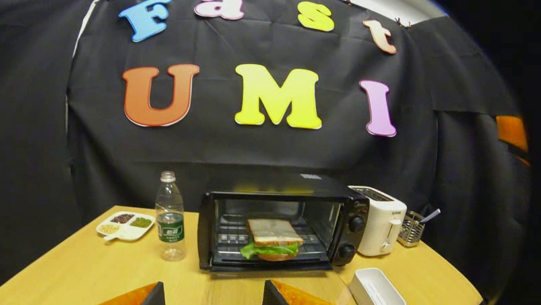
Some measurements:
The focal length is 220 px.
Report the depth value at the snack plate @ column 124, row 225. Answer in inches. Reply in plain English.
In this image, the depth of the snack plate @ column 124, row 225 is roughly 18.3 inches.
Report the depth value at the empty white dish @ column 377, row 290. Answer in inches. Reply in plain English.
In this image, the depth of the empty white dish @ column 377, row 290 is roughly 11.7 inches.
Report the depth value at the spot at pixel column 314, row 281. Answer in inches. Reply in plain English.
In this image, the depth of the spot at pixel column 314, row 281 is roughly 14.0 inches.
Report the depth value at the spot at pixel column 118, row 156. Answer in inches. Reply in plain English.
In this image, the depth of the spot at pixel column 118, row 156 is roughly 26.4 inches.
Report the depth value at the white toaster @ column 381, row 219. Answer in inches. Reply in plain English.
In this image, the depth of the white toaster @ column 381, row 219 is roughly 17.4 inches.
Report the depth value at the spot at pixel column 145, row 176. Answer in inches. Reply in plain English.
In this image, the depth of the spot at pixel column 145, row 176 is roughly 27.5 inches.
